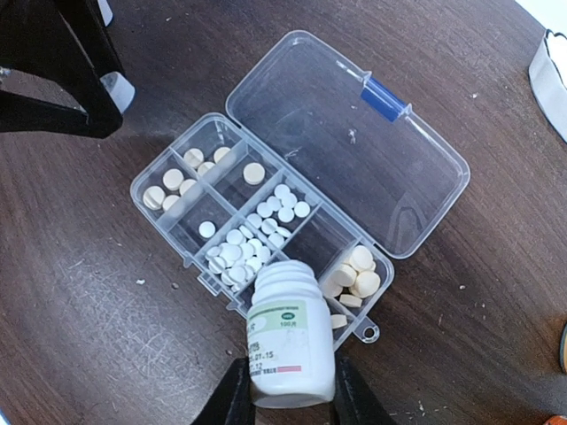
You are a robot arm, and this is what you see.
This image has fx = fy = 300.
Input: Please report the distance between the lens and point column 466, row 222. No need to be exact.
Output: Looks like 17 cm.
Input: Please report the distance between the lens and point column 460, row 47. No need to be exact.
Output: Looks like 21 cm.
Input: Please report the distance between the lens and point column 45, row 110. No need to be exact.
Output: Looks like 9 cm.
